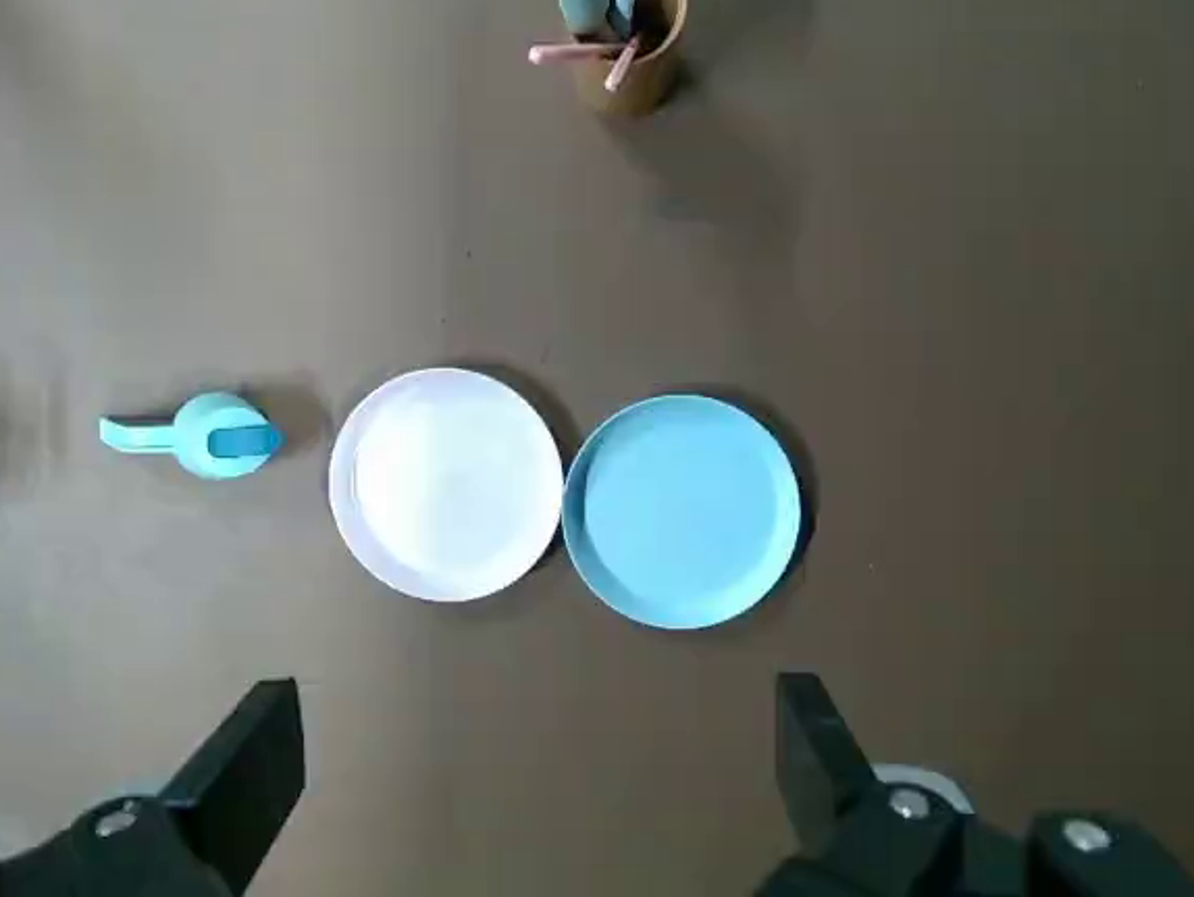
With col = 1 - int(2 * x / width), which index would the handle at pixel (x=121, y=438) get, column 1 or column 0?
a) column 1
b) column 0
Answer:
a
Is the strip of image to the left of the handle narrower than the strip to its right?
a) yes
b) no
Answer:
a
